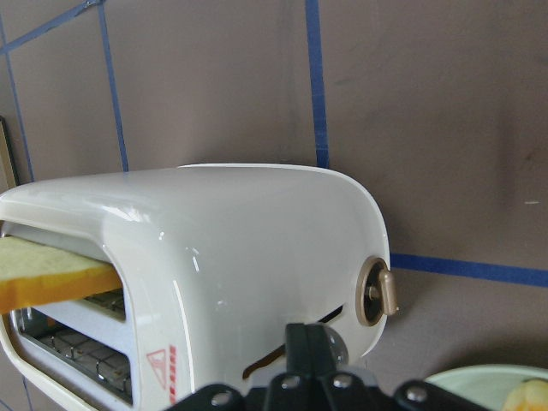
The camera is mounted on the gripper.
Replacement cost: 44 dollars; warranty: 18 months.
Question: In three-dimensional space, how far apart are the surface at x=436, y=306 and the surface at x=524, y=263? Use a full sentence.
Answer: As the crow flies, the surface at x=436, y=306 to the surface at x=524, y=263 is 59 millimetres.

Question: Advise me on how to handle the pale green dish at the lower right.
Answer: Grip its rim and keep it level.

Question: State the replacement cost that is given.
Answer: The replacement cost is 44 dollars.

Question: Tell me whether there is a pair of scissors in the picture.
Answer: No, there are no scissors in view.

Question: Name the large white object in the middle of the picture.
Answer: It is a toaster.

